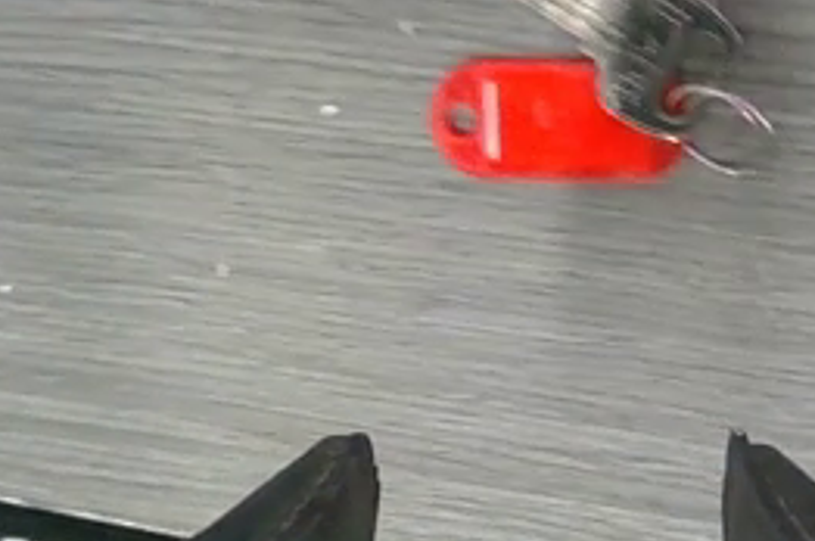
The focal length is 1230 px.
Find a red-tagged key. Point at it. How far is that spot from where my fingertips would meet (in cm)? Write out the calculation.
Where the fingertips would meet: pixel (547, 468), depth ≈ 14.9 cm
Red-tagged key: pixel (508, 119), depth ≈ 22.2 cm
Forward = object depth - fingertip depth = 22.2 - 14.9 = 7.3 cm
Right of the fingertips ≈ -0.8 cm
Down from the fingertips ≈ -5.5 cm
Distance = √(forward² + right² + down²) = √(7.3² + (-0.8)² + (-5.5)²) = 9.2 cm
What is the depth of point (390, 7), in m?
0.22
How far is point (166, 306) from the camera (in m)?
0.26
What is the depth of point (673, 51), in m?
0.21
